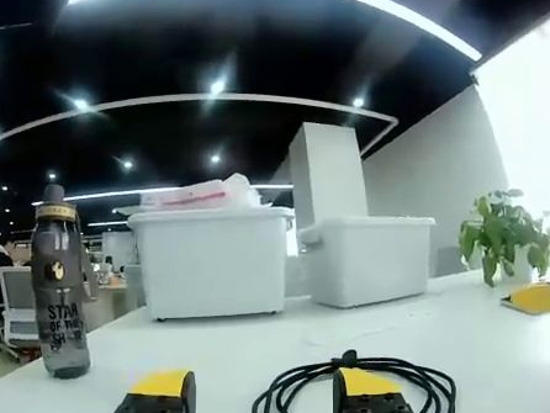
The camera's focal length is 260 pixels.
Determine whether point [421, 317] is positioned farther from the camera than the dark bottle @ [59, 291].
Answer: Yes
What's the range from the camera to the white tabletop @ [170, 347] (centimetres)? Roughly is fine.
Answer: 37 cm
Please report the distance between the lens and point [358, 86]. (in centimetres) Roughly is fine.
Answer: 277 cm
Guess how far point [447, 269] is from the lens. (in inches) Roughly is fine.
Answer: 98 in
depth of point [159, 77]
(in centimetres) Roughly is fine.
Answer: 239 cm
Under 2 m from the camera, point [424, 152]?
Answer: No
